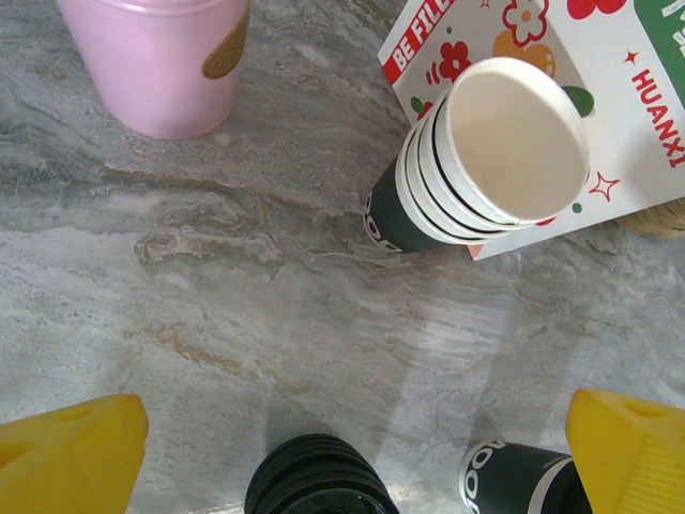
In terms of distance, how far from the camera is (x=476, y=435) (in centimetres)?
35.2

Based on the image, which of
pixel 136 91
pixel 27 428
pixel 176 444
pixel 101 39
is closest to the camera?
pixel 27 428

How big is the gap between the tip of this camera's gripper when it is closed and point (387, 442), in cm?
26.3

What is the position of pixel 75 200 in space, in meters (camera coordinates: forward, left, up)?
(0.292, 0.191, 0.040)

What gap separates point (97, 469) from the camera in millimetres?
77

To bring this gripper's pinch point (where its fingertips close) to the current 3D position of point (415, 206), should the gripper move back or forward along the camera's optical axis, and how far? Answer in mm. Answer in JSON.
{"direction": "forward", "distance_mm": 153}

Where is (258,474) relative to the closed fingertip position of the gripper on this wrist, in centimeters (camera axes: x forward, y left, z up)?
(17.7, 5.9, -10.5)

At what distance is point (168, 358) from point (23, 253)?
4.67 inches

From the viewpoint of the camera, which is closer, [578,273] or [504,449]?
[504,449]

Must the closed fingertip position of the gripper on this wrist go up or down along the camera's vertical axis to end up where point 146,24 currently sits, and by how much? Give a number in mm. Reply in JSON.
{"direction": "up", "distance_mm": 147}

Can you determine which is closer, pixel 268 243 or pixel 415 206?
pixel 415 206

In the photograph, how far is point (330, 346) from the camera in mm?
329

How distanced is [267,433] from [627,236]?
16.15 inches

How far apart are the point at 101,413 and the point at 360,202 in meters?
0.294

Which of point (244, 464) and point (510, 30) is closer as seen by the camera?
point (510, 30)

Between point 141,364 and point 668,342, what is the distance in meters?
0.498

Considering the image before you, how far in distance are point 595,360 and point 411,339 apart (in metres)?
0.196

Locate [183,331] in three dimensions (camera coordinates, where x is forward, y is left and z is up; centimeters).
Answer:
(29.9, 11.7, -5.3)

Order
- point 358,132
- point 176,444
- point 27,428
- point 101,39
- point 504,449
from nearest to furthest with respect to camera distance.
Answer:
point 27,428
point 101,39
point 176,444
point 504,449
point 358,132

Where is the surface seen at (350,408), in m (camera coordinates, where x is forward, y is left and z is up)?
(0.325, -0.002, -0.117)

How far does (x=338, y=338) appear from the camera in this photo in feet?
1.087

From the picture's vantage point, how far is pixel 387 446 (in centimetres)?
32.9

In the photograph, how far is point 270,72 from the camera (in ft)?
1.157

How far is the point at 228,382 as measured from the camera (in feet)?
0.992

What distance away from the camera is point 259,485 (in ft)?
0.841

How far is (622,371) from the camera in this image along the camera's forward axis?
16.11 inches
